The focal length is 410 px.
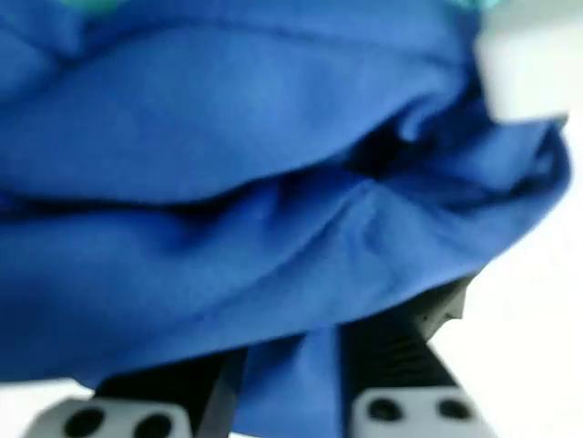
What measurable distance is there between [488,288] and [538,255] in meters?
0.02

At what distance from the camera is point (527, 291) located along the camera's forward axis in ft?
0.47

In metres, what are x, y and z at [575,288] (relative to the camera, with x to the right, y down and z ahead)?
(0.100, 0.025, 0.146)

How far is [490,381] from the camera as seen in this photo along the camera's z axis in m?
0.17

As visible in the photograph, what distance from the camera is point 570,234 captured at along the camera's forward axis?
5.22 inches

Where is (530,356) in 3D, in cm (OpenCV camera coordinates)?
(9.5, 5.5, 16.4)

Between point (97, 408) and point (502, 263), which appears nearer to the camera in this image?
point (97, 408)

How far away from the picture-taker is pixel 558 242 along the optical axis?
13.4 cm

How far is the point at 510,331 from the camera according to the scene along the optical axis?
0.15 metres

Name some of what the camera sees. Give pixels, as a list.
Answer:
- blue shirt [274,182]

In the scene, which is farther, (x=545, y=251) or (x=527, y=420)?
(x=527, y=420)

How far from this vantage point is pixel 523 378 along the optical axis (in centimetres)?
17.2

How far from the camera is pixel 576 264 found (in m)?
0.14

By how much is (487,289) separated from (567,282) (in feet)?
0.09

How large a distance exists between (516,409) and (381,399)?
145mm

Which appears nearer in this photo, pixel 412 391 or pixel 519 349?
pixel 412 391

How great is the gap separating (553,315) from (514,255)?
3.7cm

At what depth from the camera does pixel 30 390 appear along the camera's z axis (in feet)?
0.53
